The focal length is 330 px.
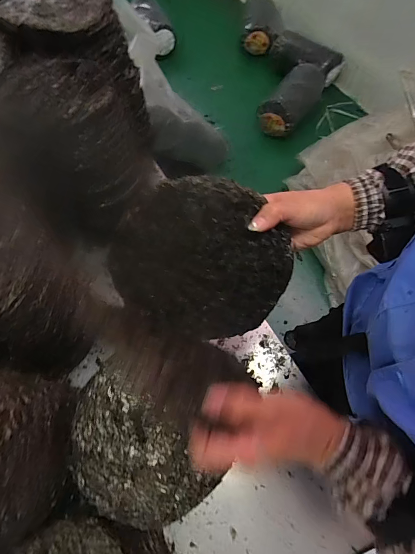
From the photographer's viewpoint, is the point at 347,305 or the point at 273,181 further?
the point at 273,181

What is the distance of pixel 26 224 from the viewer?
1.408 ft

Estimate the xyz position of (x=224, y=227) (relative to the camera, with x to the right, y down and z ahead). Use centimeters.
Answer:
(1.8, -5.3, 34.7)

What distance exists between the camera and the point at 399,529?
0.898 ft

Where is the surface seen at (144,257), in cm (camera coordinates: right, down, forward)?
(-7.1, -2.4, 37.6)

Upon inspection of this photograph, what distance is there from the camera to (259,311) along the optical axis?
1.327 feet

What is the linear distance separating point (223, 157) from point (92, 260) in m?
1.076

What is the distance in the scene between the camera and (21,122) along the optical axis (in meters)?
0.487

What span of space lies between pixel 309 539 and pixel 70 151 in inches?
29.31

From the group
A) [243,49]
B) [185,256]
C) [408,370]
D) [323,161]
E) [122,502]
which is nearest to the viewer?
[408,370]

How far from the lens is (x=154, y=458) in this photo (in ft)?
1.414

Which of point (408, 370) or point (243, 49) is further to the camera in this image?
point (243, 49)

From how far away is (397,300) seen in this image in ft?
0.959

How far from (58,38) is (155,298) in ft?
1.658

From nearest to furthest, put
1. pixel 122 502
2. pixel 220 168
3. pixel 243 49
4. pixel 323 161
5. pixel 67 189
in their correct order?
pixel 122 502 < pixel 67 189 < pixel 323 161 < pixel 220 168 < pixel 243 49

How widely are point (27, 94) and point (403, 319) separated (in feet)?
1.943

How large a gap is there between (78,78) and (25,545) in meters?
0.663

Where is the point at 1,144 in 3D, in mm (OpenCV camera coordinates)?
(-323, -210, 509)

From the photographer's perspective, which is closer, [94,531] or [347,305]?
[94,531]

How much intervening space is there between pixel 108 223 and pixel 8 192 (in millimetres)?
189

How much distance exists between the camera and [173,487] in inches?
16.48

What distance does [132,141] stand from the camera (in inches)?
25.49

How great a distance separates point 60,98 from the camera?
50.4cm
